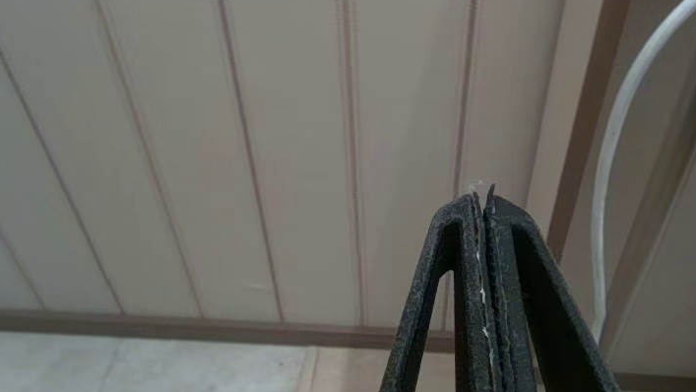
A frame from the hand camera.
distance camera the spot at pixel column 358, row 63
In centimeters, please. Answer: Roughly 64.9cm.
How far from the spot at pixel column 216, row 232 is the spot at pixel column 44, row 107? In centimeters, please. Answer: Roughly 23.3cm.
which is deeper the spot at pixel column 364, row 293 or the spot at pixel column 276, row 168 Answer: The spot at pixel column 364, row 293.
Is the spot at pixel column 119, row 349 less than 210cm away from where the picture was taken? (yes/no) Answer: Yes.
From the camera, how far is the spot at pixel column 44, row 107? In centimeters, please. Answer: Roughly 72.5cm.
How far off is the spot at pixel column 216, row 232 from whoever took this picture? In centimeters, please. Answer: Roughly 82.7cm.
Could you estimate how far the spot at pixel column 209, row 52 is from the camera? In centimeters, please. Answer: Roughly 66.1cm.
